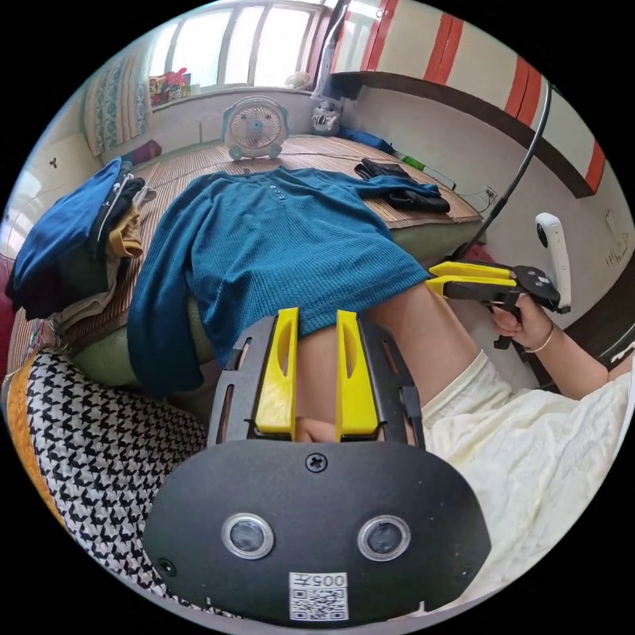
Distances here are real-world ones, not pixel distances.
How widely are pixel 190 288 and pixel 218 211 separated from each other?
231 mm

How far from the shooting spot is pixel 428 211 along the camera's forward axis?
0.58 metres

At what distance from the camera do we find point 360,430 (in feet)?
0.21

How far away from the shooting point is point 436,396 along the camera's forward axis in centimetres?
21.9

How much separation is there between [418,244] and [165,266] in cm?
68.6

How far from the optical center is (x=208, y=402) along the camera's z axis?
1.877ft

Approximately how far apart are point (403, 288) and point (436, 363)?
120 mm

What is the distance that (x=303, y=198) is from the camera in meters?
0.45

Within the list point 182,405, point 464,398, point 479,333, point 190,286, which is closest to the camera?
point 464,398

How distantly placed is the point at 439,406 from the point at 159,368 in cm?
47.0

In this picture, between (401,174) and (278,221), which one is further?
(401,174)

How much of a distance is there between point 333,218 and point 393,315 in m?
0.31

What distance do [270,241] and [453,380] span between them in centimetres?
41.3

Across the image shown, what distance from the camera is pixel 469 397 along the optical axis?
201mm

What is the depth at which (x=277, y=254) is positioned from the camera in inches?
13.14

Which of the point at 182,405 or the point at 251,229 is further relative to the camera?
the point at 182,405

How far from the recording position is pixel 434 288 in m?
0.25

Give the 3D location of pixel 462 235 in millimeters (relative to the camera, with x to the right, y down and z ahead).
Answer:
(686, -411, 679)

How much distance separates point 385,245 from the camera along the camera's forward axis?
0.915ft

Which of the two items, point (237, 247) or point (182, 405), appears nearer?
point (237, 247)

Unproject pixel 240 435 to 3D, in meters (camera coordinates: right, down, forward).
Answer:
(-0.029, 0.042, 0.057)

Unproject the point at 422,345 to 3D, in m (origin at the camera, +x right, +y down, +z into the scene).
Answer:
(0.151, 0.036, 0.247)

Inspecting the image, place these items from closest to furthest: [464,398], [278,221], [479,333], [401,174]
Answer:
[464,398]
[278,221]
[401,174]
[479,333]
